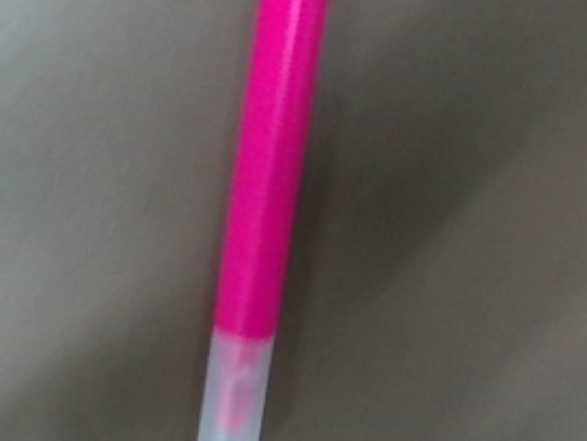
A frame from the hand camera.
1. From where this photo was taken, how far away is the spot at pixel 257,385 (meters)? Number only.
0.216
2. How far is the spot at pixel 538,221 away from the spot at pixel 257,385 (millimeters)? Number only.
90
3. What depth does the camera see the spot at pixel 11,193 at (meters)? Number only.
0.203
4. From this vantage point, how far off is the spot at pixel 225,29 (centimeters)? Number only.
20.6
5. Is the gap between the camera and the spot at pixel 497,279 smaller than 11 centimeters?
nope
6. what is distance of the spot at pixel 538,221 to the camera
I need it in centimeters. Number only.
23.2
